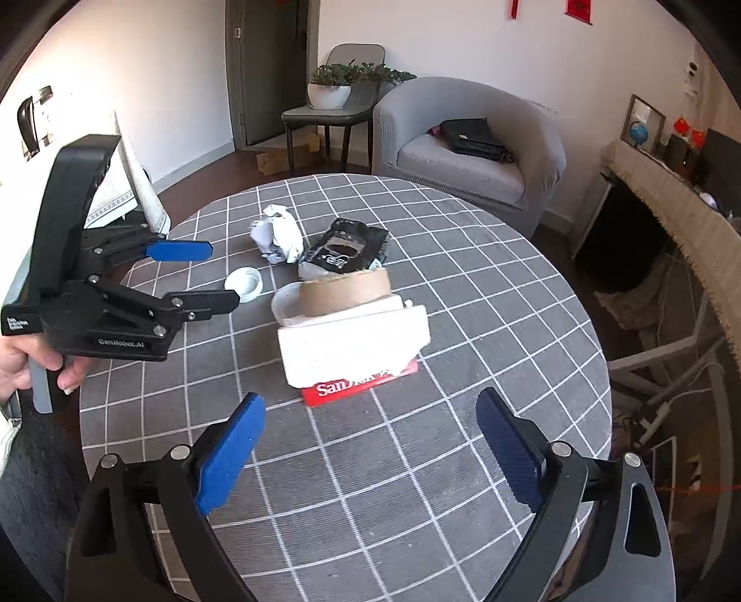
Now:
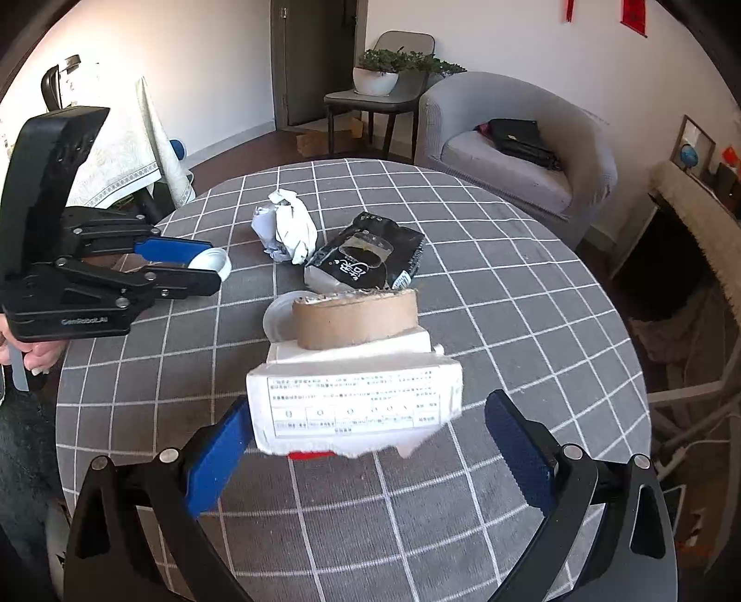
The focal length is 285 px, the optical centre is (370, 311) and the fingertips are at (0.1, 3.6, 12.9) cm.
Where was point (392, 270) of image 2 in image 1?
[367, 258]
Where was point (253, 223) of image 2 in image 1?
[252, 233]
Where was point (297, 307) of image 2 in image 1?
[303, 286]
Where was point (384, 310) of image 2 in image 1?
[366, 281]
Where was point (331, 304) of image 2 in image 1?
[329, 280]
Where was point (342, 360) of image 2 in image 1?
[341, 320]
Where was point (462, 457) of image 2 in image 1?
[440, 388]
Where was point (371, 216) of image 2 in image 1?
[345, 220]
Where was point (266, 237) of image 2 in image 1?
[264, 243]
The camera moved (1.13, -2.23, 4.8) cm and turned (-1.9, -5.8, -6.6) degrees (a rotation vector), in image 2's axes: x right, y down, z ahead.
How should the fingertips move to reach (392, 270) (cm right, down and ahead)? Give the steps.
In image 1: (367, 258)
Lens distortion: small
With the camera's turn undone = (367, 258) rotated by (1.9, 5.8, 6.6) degrees = (403, 250)
Shift in y = 250 − 270 = -20 px
Pixels from centre = 250 − 311 = -61 px
Depth = (focal length × move down − pixels from centre × move ahead) / shift = (285 × (-2.23) − (-61) × 4.8) / (-20) = (-635.55 − (-292.8)) / (-20) = -342.75 / (-20) = 17.1 cm
Right of the camera = (x − centre x) × depth / focal length = (392 − 370) × 17.1 / 285 = 1.3 cm
Down from the camera = (y − centre y) × depth / focal length = (270 − 311) × 17.1 / 285 = -2.5 cm
From the fingertips = (right, down, depth) − fingertips = (1.3, -2.5, 17.1) − (0.1, 3.6, 12.9) = (1.2, -6.1, 4.2) cm
Between the fingers? no
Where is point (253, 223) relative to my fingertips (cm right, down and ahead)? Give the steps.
In image 1: (252, 233)
Lens distortion: small
With the camera's turn undone = (252, 233) rotated by (1.9, 5.8, 6.6) degrees = (293, 214)
Shift in x = 293 − 253 = 40 px
Pixels from centre = 293 − 370 = -77 px
Depth = (focal length × move right − pixels from centre × move ahead) / shift = (285 × 1.13 − (-77) × 4.8) / 40 = (322.05 − (-369.6)) / 40 = 691.65 / 40 = 17.3 cm
Right of the camera ≈ -7.8 cm
Down from the camera ≈ -5.9 cm
From the fingertips = (right, down, depth) − fingertips = (-7.8, -5.9, 17.3) − (0.1, 3.6, 12.9) = (-7.9, -9.5, 4.4) cm
Between the fingers? no
